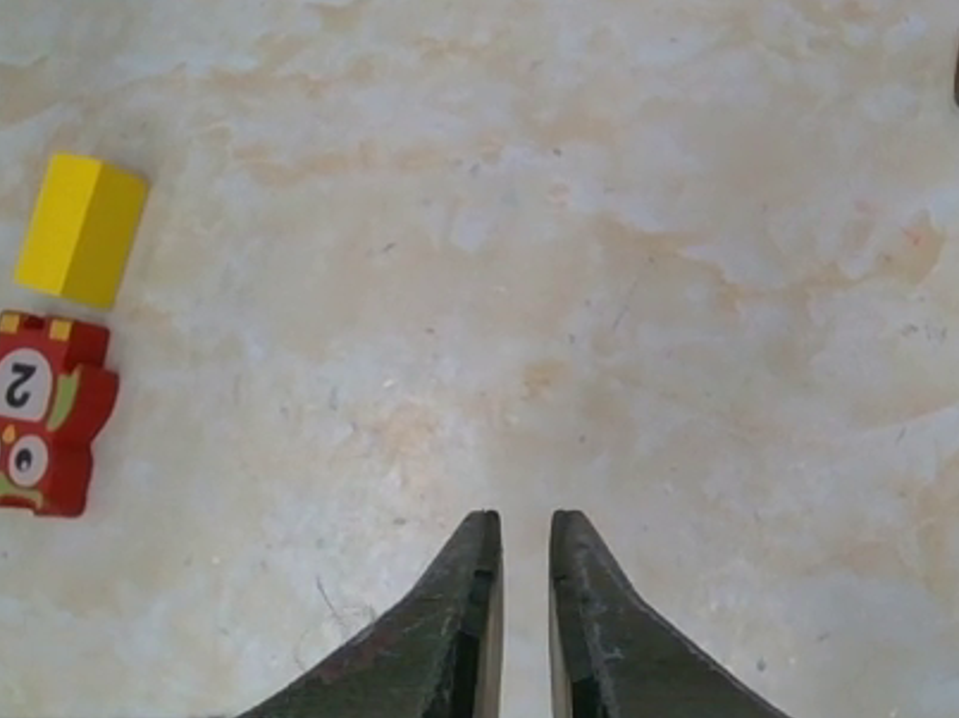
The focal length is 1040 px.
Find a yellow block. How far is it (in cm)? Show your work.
Location: (87, 211)
Edge pixels: (61, 296), (104, 162)
Apparent size = sqrt((104 - 61)**2 + (296 - 162)**2) = 141 px
Physical size ~ 5.0 cm
Depth = focal length * physical size / apparent size = 1040 * 5.0 / 141 = 36.9 cm
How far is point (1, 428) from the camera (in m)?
0.36
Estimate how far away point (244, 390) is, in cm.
35.2
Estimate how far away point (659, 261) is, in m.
0.31
